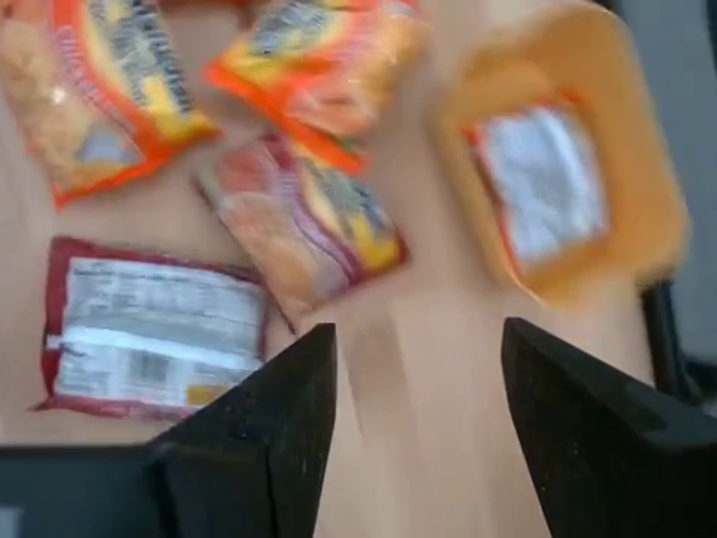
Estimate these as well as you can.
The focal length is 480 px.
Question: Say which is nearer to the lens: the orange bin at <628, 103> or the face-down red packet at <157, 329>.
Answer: face-down red packet

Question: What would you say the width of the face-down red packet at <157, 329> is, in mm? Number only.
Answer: 141

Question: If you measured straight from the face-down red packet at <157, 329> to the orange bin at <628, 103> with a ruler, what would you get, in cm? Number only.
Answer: 37.9

